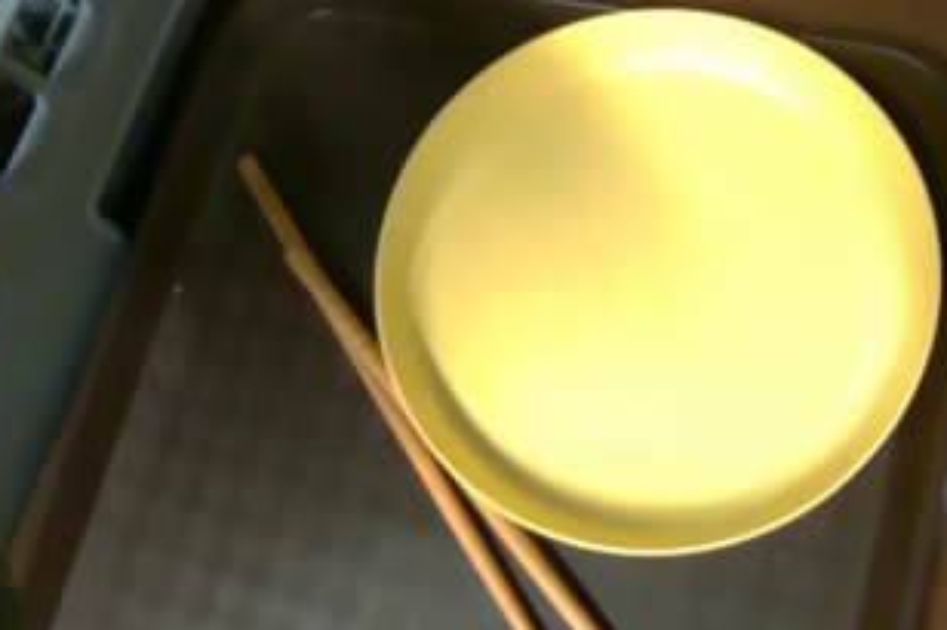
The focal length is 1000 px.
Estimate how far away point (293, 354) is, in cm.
37.3
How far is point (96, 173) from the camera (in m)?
0.376
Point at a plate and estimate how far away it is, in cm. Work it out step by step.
Location: (659, 259)
Edge pixels: (376, 281), (939, 281)
Span in pixels = 939 − 376 = 563 px
Physical span ≈ 18.7 cm
Depth = focal length × physical span ÷ span in pixels = 1000 × 18.7 ÷ 563 = 33.2 cm
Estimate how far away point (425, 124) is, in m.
0.386
